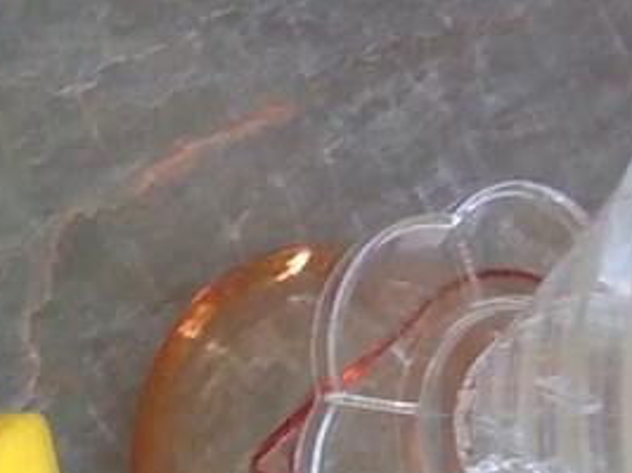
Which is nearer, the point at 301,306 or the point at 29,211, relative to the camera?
the point at 29,211

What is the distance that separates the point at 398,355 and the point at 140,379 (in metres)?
0.079

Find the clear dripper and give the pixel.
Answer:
[550, 396]

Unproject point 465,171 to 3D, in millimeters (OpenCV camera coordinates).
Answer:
(50, -22, 310)

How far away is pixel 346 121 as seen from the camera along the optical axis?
0.289 meters

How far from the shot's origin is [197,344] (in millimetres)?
254

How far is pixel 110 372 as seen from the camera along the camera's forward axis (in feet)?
0.794

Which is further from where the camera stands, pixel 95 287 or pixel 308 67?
pixel 308 67

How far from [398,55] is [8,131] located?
12.7cm

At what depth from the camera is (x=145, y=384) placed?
0.807 feet

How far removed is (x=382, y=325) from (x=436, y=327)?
1.9 cm

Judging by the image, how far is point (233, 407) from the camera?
0.257 metres

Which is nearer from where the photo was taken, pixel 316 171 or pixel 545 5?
pixel 316 171

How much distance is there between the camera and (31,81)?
241 mm

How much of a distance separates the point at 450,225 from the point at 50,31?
0.448 ft

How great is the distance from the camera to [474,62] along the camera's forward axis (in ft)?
1.049

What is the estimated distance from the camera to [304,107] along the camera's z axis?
0.281 metres

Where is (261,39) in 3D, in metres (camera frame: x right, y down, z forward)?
(-0.016, -0.059, 0.276)
